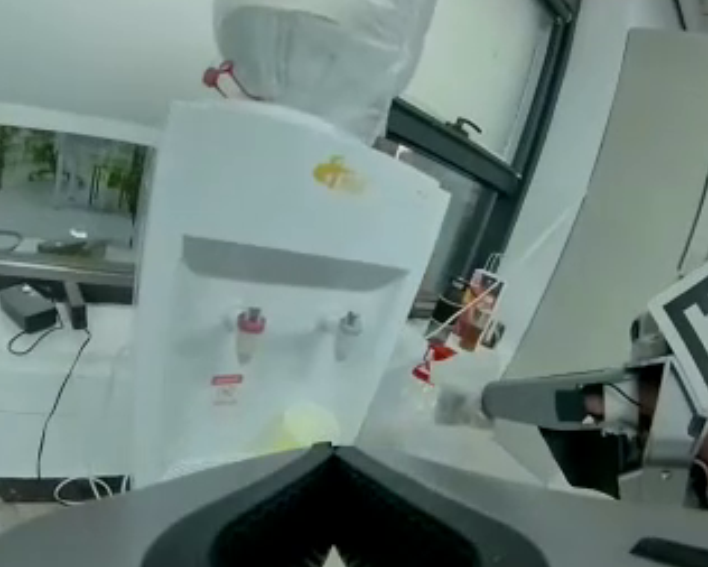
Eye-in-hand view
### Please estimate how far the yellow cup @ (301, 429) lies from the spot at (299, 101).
38.2 cm

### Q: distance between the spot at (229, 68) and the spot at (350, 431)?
48.2 cm

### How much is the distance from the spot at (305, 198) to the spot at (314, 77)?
14.3 cm

